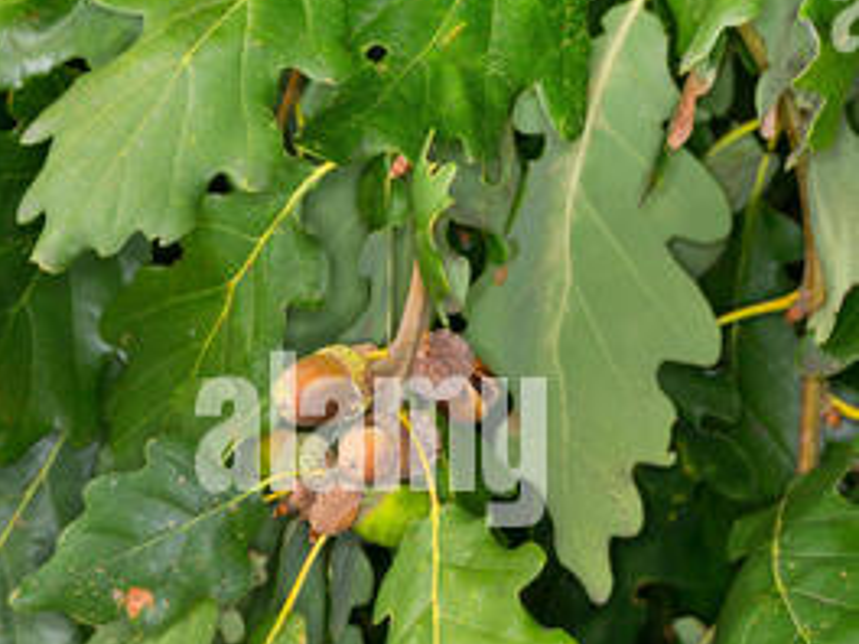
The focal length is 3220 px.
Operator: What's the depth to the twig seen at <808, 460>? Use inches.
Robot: ~24.6 in
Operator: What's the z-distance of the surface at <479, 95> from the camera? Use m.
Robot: ~0.526 m
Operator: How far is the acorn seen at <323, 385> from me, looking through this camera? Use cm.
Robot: ~54.5 cm
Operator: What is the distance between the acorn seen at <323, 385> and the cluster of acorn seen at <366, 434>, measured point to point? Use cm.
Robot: ~1.1 cm
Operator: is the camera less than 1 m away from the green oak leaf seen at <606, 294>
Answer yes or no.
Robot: yes
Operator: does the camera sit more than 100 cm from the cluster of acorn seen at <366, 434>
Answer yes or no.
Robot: no
